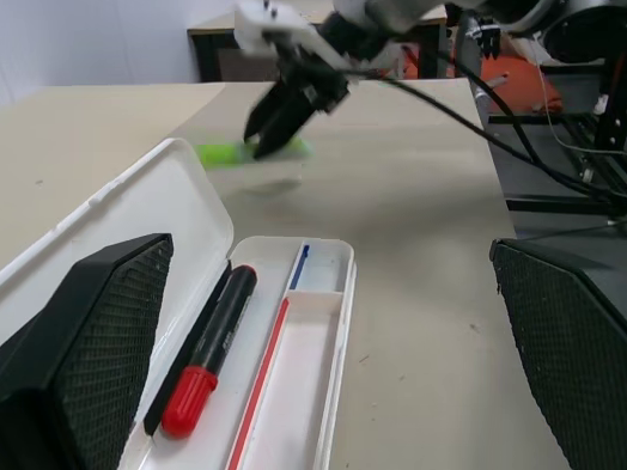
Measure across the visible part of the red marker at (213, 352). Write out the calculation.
True size ~ 1.4 cm
Edge pixels: (197, 344), (224, 358)
Apparent size = sqrt((224 - 197)**2 + (358 - 344)**2) = 30 px
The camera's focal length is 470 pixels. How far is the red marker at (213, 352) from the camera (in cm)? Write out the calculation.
Depth = focal length * true size / apparent size = 470 * 1.4 / 30 = 21.9 cm
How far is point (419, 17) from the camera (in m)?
0.329
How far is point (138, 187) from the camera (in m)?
0.227
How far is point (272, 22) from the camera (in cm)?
30.2
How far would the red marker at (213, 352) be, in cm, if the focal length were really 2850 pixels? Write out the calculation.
Depth = focal length * true size / apparent size = 2850 * 1.4 / 30 = 133.0 cm
